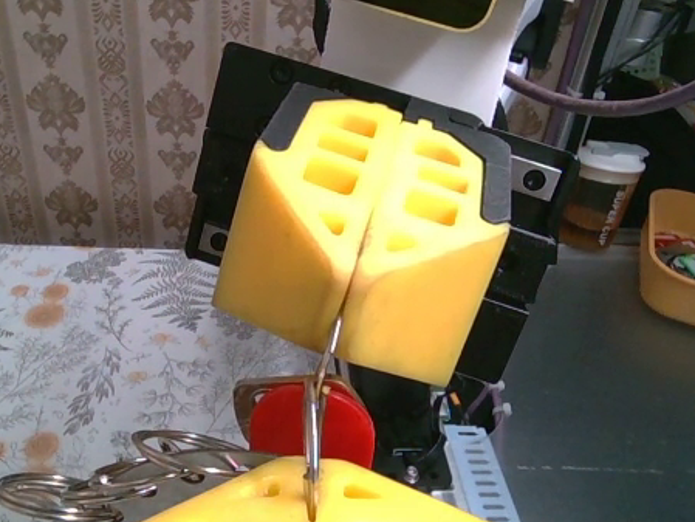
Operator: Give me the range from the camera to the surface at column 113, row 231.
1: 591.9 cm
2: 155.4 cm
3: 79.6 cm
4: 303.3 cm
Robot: 3
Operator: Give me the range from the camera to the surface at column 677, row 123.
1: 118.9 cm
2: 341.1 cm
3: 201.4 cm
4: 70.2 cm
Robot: 1
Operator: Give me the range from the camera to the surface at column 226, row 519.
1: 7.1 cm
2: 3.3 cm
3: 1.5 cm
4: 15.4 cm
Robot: 1
